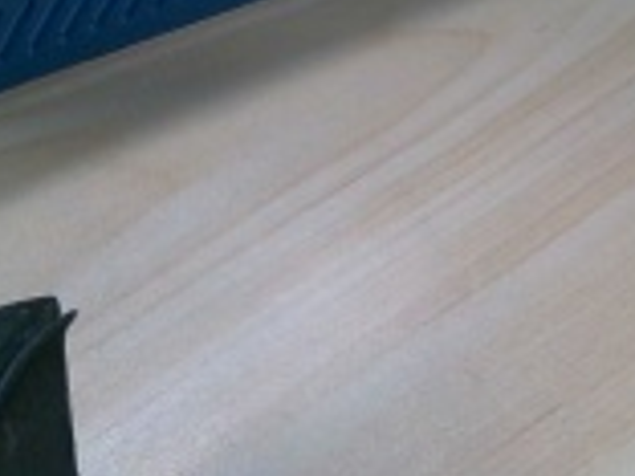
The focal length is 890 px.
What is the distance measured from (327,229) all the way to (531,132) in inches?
2.08

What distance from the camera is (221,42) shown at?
187mm

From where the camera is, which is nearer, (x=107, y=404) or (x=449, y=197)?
(x=107, y=404)

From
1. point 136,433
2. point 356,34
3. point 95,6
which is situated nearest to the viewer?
point 136,433

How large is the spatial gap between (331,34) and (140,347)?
0.278ft

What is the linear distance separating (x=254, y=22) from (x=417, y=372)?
0.085m

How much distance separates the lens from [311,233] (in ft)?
0.540

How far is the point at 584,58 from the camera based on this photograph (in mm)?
204

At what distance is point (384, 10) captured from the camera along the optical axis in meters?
0.201

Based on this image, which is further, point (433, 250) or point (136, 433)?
point (433, 250)

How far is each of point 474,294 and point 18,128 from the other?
91mm

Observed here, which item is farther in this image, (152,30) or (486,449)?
(152,30)

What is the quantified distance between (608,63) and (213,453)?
0.129 meters

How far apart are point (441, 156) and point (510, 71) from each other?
0.032 meters

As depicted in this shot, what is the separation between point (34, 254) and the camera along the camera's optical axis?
153 millimetres

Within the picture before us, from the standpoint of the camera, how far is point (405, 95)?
0.188 m

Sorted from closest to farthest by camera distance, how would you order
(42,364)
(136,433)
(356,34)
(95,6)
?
(42,364) < (136,433) < (95,6) < (356,34)

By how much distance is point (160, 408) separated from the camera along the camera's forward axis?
0.141m

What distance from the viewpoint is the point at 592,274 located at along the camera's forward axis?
6.72 inches

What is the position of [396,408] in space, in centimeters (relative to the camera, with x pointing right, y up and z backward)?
(1.3, -2.9, -14.8)

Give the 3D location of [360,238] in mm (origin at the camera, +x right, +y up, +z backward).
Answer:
(8, 0, -166)

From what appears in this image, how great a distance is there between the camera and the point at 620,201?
0.182m

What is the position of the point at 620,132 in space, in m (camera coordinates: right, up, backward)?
(0.066, 0.023, -0.193)
